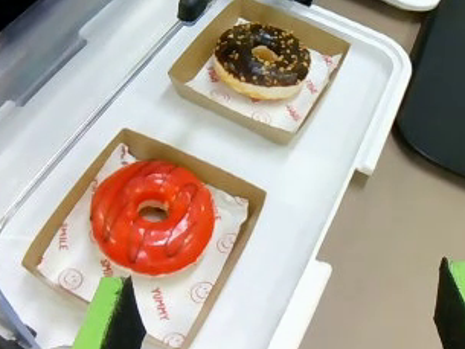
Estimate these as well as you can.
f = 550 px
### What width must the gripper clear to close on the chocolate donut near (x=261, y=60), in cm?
8.9 cm

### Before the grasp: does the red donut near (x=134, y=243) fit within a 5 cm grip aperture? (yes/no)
No

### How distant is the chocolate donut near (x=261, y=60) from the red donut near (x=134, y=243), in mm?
225 mm

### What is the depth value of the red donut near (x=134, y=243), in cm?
37.8 cm

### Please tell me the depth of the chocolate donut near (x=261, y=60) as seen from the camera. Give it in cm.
52.5 cm

